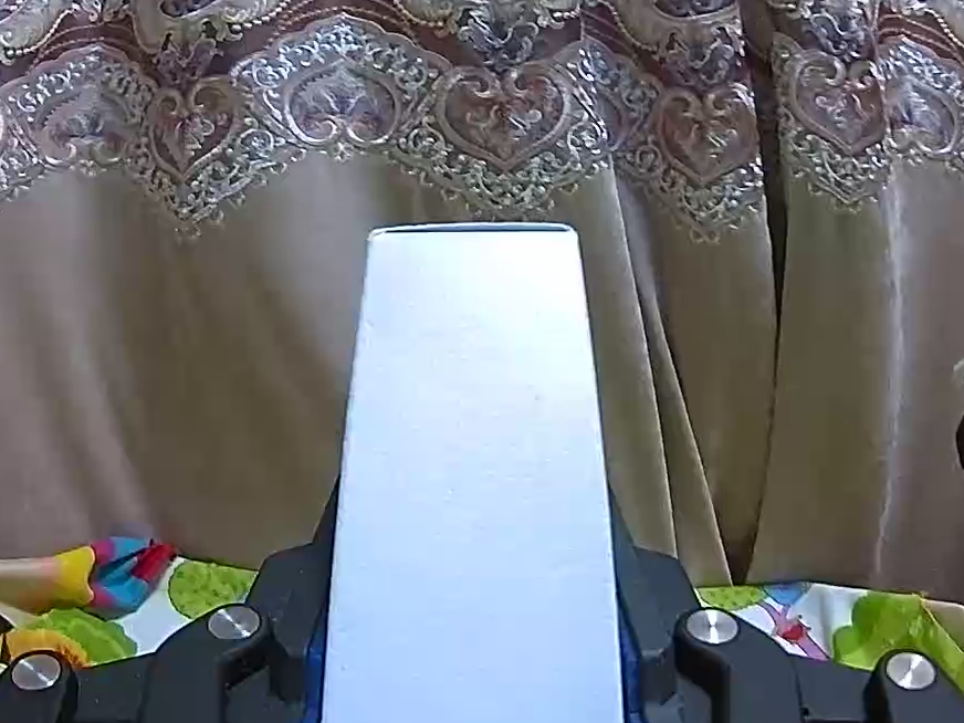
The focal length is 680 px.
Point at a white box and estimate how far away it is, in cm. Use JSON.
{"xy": [470, 616], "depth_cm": 7.8}
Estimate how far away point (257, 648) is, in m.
0.075
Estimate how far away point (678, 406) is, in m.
0.657
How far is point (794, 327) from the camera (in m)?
0.614
